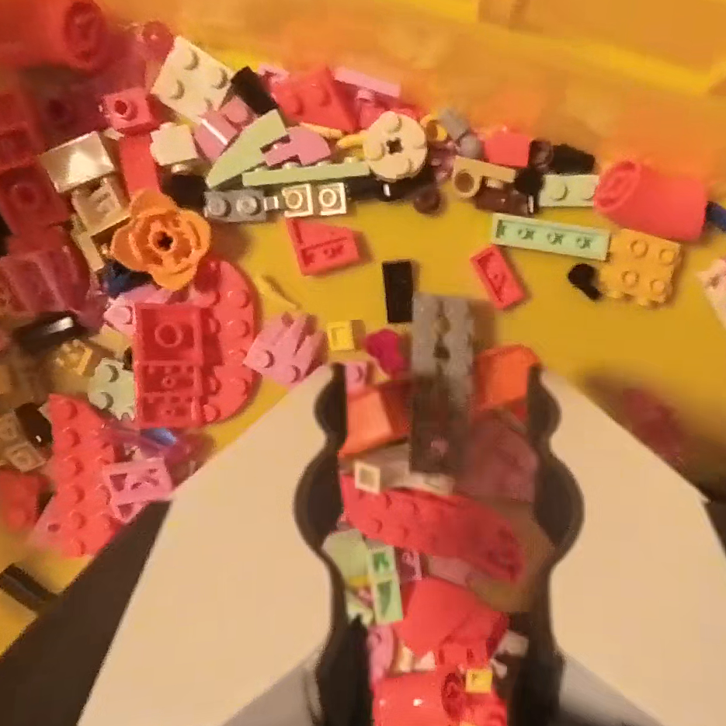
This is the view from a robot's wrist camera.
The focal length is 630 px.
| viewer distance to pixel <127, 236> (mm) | 171 |
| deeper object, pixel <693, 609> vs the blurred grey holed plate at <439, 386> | blurred grey holed plate at <439, 386> |
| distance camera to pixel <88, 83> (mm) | 177 |
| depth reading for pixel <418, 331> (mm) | 168 |
